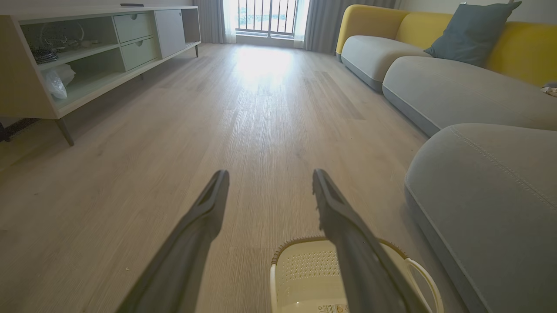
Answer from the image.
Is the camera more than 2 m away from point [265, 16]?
yes

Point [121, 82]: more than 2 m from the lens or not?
no

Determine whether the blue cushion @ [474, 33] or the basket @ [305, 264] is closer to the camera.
the basket

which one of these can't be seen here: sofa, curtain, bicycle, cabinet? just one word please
bicycle

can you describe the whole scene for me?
it's a living room with a light wood-look floor, seen from low down between two dark gripper fingers. a yellow and grey sofa runs along the right and a low cabinet with shelves and drawers is on the left, with a beige basket close by at the bottom. at the far end there's a bright window or balcony door with grey curtains and a railing outside.

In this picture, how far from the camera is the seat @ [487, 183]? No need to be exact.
0.44 m

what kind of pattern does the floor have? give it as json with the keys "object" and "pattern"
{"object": "floor", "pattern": "wood grain planks"}

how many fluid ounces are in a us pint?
there are 16 us fluid ounces in a us pint.

